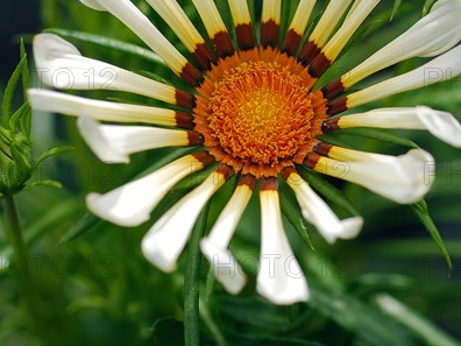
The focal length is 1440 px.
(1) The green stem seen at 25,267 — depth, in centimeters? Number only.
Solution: 30.6
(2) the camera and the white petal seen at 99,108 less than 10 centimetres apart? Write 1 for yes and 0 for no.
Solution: 0
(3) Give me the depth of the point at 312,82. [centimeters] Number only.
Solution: 30.2
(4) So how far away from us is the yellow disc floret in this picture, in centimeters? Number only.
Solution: 29.8
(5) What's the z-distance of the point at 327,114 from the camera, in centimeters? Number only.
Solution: 29.7
